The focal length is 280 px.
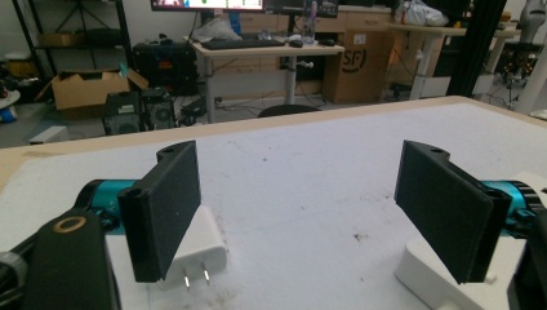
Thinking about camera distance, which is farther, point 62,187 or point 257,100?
point 257,100

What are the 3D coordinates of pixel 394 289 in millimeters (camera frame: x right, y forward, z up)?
(87, 201, -97)

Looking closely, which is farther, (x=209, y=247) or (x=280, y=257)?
(x=280, y=257)

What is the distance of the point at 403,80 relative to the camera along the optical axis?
2.97 metres

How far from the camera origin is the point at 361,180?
32.6cm

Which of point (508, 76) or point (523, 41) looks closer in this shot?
point (523, 41)

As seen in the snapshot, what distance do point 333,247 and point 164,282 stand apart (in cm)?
13.3

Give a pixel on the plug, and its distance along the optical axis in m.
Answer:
(196,248), 0.193 m

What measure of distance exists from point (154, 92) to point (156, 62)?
3.204 ft

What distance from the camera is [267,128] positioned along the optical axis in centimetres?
44.5

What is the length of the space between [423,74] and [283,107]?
1.55 m

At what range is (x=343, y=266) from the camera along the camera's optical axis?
0.22 meters

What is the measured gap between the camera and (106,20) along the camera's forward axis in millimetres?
2511

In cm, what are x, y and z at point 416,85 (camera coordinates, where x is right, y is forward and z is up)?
(114.9, 225.2, 55.9)

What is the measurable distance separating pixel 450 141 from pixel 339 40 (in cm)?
235.0

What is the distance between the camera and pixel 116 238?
23.4 cm

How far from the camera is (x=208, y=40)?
1.43 metres

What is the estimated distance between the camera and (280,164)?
35.0 cm
